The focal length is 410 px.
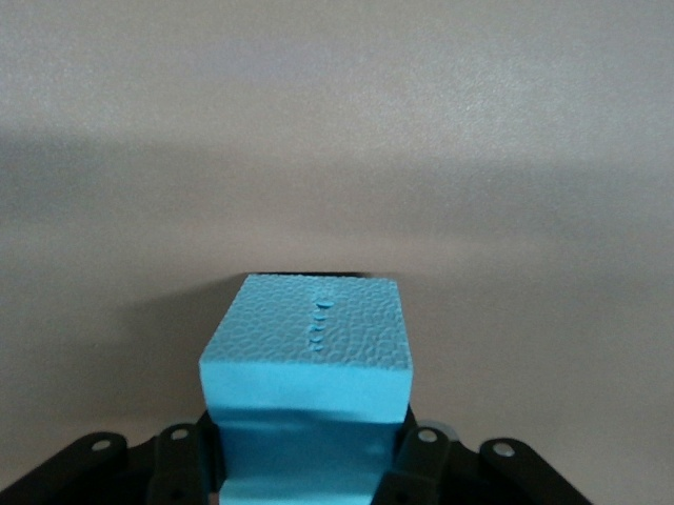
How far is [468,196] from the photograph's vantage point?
0.172 m

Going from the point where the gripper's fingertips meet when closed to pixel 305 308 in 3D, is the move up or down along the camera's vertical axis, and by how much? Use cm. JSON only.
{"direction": "up", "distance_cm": 4.5}

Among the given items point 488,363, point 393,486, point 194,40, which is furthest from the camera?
point 488,363

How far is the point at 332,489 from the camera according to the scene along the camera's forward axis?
0.128 meters

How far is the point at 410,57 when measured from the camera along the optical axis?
15.3cm

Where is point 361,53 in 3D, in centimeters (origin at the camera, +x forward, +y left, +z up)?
(15.0, -0.8, 7.6)

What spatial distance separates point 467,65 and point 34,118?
158 mm

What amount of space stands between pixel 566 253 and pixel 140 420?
8.07 inches

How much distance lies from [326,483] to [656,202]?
0.621ft

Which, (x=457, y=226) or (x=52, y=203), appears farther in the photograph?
(x=457, y=226)

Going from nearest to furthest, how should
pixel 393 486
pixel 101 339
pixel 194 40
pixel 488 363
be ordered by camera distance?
1. pixel 393 486
2. pixel 194 40
3. pixel 101 339
4. pixel 488 363

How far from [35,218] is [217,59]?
0.289ft

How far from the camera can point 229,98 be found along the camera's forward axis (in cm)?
14.7

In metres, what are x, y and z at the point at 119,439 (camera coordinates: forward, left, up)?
(0.110, 0.060, -0.050)

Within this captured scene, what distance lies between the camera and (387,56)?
152 mm

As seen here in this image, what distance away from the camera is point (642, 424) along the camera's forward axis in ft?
0.742

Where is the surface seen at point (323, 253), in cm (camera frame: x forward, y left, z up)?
(16.9, 0.7, 0.2)

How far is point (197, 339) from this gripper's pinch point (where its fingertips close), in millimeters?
57

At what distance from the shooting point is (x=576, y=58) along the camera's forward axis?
0.163 meters

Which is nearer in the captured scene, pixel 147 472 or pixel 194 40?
pixel 147 472

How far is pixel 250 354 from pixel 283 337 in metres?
0.012

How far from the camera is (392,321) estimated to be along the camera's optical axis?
5.19 inches

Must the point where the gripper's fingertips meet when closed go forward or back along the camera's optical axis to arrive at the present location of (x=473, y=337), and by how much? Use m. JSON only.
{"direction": "forward", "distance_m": 0.028}

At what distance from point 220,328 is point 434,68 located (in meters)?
0.123

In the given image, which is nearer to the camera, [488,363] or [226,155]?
[226,155]

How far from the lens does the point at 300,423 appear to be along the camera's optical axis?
0.384 feet

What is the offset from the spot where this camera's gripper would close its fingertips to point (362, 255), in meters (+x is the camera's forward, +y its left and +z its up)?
(0.008, -0.020, 0.063)
